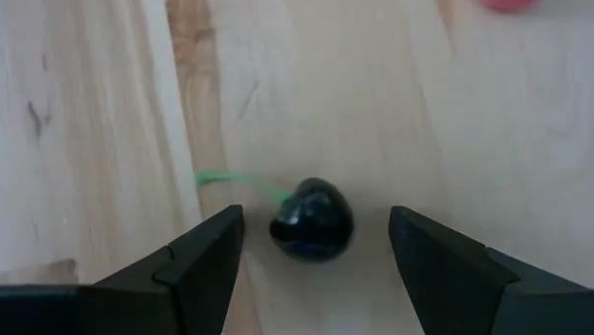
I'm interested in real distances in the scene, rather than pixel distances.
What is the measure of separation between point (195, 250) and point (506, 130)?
0.122 meters

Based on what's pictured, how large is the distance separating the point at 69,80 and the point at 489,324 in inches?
5.71

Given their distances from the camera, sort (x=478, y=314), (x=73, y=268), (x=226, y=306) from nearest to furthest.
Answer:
1. (x=478, y=314)
2. (x=226, y=306)
3. (x=73, y=268)

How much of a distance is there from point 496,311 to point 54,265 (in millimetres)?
132

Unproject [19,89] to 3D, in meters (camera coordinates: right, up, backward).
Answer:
(-0.100, 0.028, -0.112)

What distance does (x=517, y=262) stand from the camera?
69 millimetres

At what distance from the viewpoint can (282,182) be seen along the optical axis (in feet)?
0.380

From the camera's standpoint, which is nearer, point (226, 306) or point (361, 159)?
point (226, 306)

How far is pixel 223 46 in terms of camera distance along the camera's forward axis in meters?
0.118

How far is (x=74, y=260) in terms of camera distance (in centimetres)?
10.9

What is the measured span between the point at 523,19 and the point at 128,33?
15.5cm

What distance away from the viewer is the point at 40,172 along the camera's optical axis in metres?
0.110

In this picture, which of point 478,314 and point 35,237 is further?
point 35,237

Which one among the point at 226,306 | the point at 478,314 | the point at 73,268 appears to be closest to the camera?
the point at 478,314

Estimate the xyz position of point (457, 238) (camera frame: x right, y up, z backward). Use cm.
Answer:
(4.1, -1.8, -8.1)

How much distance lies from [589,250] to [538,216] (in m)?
0.024

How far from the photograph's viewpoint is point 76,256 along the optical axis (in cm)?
10.9

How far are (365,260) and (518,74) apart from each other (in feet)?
0.313

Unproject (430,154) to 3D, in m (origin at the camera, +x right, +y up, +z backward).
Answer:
(0.051, 0.005, -0.121)

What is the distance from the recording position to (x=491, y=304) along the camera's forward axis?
0.202ft

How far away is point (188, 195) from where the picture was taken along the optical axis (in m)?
0.113

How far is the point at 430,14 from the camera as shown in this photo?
0.411ft
